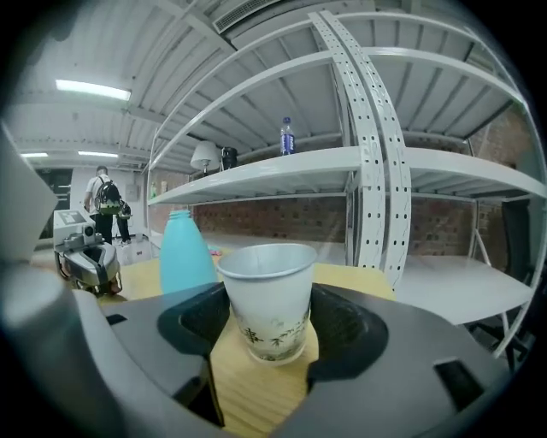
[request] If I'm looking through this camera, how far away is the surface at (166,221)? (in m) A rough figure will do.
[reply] 2.40 meters.
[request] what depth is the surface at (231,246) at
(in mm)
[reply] 864 millimeters.
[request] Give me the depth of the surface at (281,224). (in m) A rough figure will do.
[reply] 1.07 meters.
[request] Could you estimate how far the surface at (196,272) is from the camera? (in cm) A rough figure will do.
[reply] 13 centimeters.
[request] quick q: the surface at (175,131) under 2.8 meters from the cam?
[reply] Yes.
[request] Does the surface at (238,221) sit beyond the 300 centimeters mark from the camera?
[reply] No.
